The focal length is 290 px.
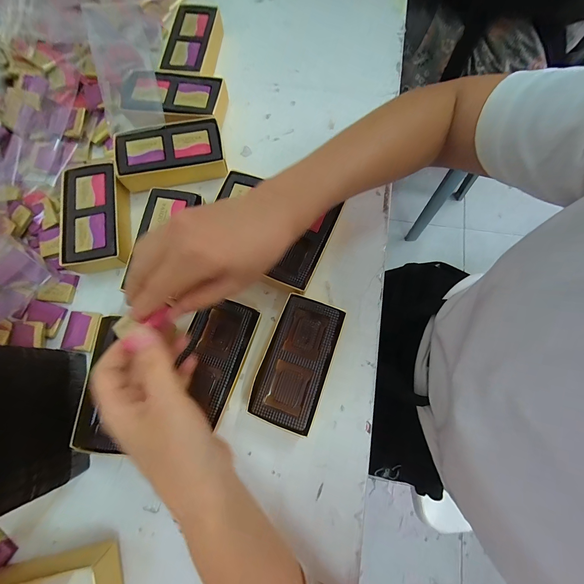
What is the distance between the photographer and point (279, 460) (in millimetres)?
265

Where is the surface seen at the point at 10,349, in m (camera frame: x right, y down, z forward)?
(-0.216, 0.044, 0.219)

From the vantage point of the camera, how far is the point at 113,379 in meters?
0.19

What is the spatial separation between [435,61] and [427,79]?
0.098 feet

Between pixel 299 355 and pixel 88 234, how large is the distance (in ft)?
0.81

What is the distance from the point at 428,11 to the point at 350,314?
0.62m

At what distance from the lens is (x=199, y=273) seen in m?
0.17

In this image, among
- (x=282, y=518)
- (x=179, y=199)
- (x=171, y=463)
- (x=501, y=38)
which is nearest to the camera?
(x=171, y=463)

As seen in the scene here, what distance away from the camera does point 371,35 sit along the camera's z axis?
423 mm

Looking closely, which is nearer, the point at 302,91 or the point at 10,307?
the point at 10,307

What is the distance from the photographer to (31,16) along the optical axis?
0.39m

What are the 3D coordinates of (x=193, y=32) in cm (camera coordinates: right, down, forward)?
(-12.6, -33.2, 36.4)

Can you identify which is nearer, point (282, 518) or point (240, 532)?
point (240, 532)

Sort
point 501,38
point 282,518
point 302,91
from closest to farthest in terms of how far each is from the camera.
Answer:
point 282,518
point 302,91
point 501,38

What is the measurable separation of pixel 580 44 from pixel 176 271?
0.81 meters

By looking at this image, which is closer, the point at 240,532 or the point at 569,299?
the point at 240,532

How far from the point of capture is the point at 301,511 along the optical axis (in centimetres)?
25.4

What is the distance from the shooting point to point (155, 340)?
18.1 centimetres

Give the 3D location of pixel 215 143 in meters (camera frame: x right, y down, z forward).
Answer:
(-0.085, -0.165, 0.319)

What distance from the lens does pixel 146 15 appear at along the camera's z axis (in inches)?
15.85

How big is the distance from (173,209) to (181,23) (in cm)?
27.4

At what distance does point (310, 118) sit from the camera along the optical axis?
0.36 metres

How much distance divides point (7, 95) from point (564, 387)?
2.067 feet
